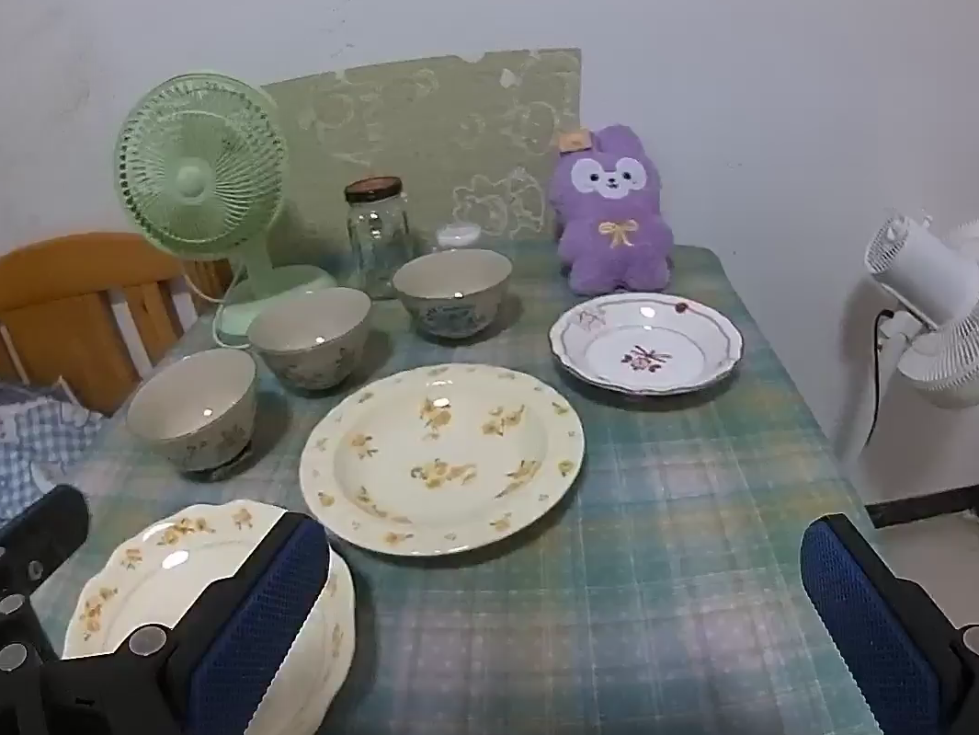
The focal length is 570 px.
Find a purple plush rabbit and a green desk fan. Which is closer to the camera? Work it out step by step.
Purple plush rabbit: at (607, 188), depth ~ 64.7 cm
Green desk fan: at (199, 150), depth ~ 46.1 cm
Compare the depths: 46.1 < 64.7
Closer: green desk fan
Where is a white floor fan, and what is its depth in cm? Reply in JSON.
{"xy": [974, 292], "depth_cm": 61.3}
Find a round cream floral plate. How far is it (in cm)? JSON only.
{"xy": [443, 457], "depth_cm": 42.3}
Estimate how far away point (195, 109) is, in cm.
44.5
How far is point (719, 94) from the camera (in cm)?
68.6
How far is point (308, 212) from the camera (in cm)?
75.0
